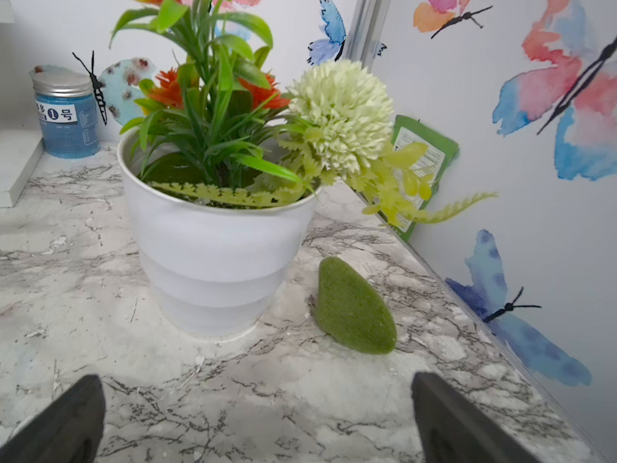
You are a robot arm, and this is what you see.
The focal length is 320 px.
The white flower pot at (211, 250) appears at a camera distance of 16 cm.
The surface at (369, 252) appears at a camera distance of 36 cm.
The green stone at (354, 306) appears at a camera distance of 25 cm.
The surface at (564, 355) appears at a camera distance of 33 cm.
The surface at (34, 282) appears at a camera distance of 22 cm.
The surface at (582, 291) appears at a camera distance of 32 cm.
